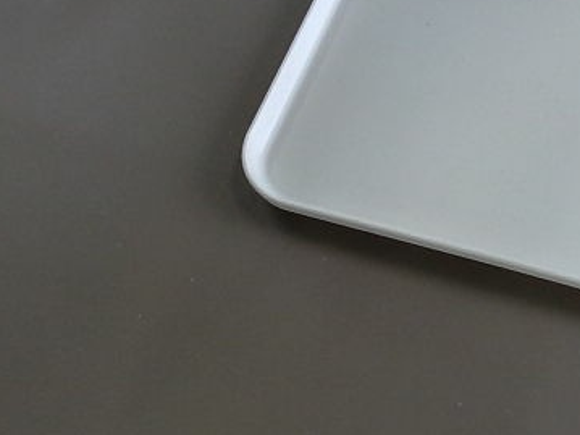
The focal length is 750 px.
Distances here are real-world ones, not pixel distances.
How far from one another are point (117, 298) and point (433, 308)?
15.0cm

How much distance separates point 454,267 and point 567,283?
49 millimetres

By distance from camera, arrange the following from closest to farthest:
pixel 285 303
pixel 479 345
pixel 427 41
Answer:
pixel 479 345 < pixel 285 303 < pixel 427 41

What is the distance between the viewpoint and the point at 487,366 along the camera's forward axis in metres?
0.310

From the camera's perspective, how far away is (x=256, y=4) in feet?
1.431

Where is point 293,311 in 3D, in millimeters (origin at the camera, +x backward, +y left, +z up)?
(-340, -2, -43)

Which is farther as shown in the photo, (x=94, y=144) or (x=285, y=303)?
(x=94, y=144)

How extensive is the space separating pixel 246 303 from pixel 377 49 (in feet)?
0.512

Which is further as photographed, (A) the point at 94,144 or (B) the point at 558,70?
(A) the point at 94,144

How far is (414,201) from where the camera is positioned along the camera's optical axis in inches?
13.89

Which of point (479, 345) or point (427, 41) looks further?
point (427, 41)

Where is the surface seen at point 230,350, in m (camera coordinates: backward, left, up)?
(-0.337, 0.027, -0.060)

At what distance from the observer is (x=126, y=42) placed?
0.441 m

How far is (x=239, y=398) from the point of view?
325mm

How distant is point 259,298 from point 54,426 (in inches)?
4.23

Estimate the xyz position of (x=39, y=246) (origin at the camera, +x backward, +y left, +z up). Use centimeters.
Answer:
(-38.5, 12.7, -1.5)

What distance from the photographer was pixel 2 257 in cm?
38.6

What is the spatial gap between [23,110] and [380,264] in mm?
227

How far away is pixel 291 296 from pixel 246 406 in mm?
54

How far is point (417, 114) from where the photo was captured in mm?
376

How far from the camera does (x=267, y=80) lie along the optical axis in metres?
0.407

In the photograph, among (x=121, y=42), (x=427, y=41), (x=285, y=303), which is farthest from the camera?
(x=121, y=42)

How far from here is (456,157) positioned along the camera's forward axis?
0.360 m
